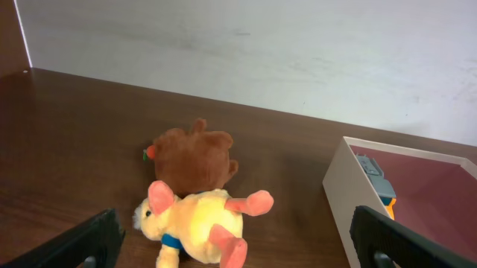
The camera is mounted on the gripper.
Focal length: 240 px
### I want to know how far the container at (346, 189) is from the camera. Reply in plain English.
The container at (346, 189) sits 32.5 centimeters from the camera.

### Along the viewing direction, how far away is the yellow plush at (198, 219)? Reply in plain English.
The camera sees the yellow plush at (198, 219) at a depth of 22.0 centimeters.

### Work out how far left or right the container at (346, 189) is from the claw. Reply in plain English.
Taken left-right from the claw, the container at (346, 189) is located 14.6 centimeters to the right.

### What's the left-right separation from the fingertips to the yellow plush at (198, 219)? Reply in plain English.
The side offset from the fingertips to the yellow plush at (198, 219) works out to 3.6 centimeters to the left.

